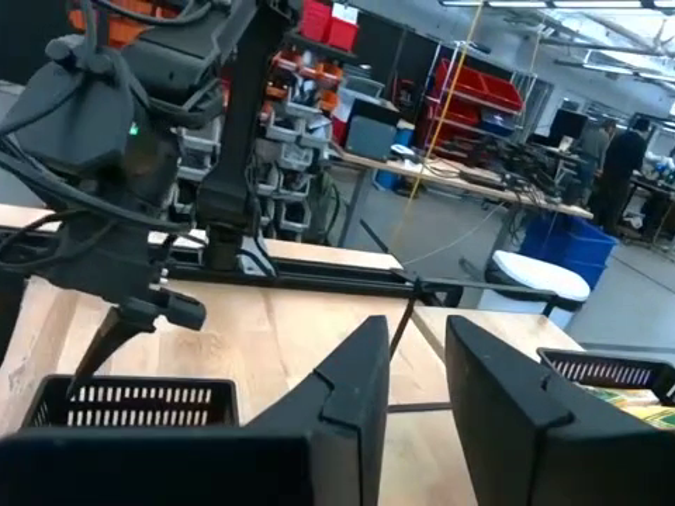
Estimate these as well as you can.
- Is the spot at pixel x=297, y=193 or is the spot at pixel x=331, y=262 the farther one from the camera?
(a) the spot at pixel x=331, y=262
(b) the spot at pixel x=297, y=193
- (b)
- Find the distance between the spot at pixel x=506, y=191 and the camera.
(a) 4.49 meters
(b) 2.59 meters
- (b)
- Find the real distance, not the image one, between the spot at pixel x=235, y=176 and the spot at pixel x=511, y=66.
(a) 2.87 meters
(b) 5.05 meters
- (b)
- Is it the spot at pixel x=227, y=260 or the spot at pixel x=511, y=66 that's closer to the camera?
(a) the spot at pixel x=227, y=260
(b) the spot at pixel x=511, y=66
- (a)
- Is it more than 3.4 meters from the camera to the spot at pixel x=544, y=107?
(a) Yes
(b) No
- (a)
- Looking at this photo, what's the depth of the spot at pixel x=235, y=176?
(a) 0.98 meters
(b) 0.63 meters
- (b)
